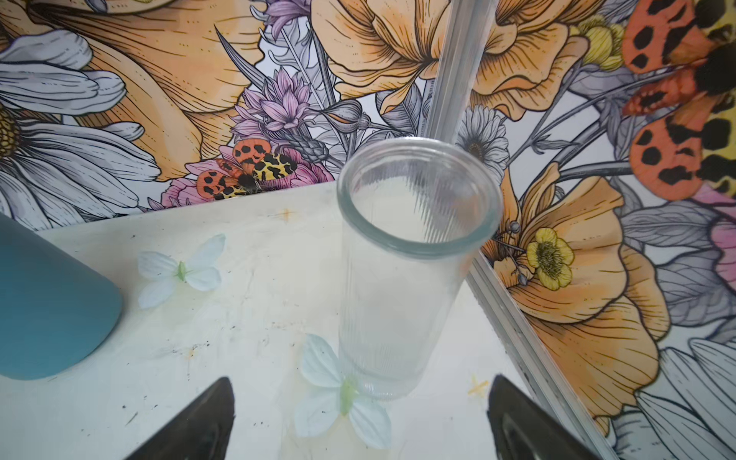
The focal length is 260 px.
Measure how far the spot at x=432, y=378 and the spot at x=121, y=91 are from each other. Use centimeters. Leave out the unit.
43.9
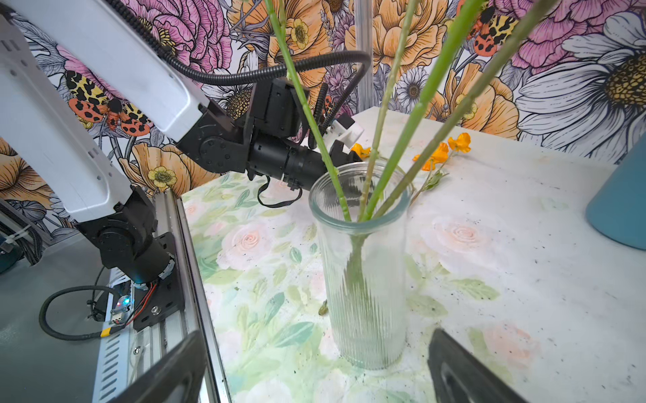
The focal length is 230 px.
Measure how far the vase located at x=363, y=279 and the spot at x=74, y=245 are from each other. Use centimeters. Leave out the unit.
70.5
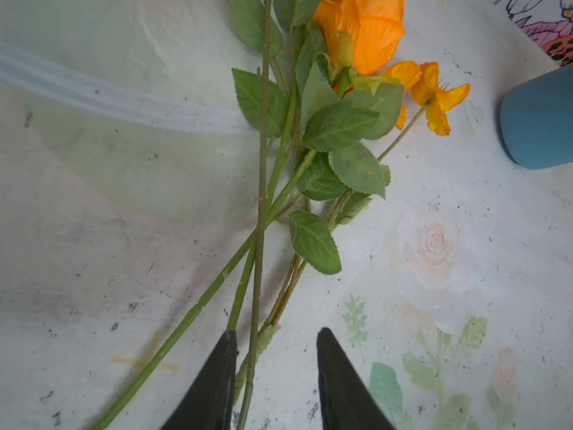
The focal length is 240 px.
Measure how far the spot at x=118, y=154 and the spot at x=308, y=208 are from each other. Use centimeters. Leave out the unit.
12.2
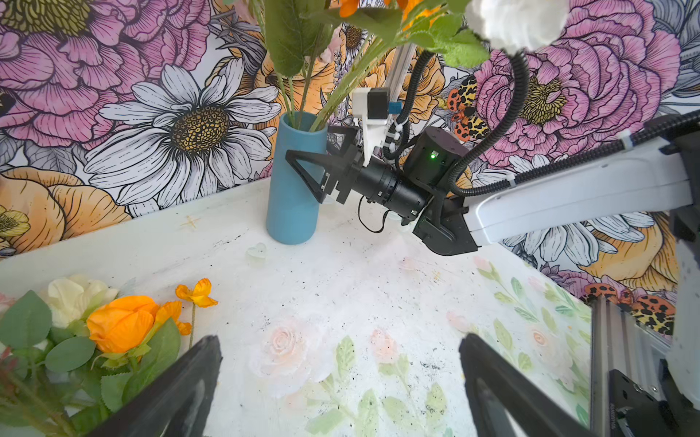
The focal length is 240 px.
Measure how far the spot at x=115, y=184 and the blue vase located at x=292, y=188 are from each other. Use centimeters. Leave out the unit.
29.3
